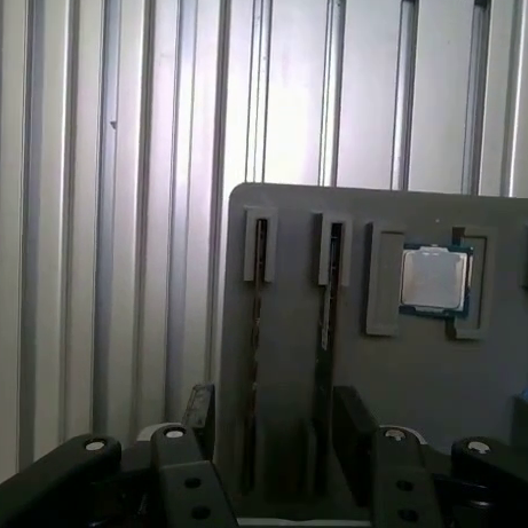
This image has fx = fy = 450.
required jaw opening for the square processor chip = 3 centimetres
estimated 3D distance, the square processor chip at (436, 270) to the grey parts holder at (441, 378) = 6 centimetres
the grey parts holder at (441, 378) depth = 24 centimetres
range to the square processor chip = 23 centimetres
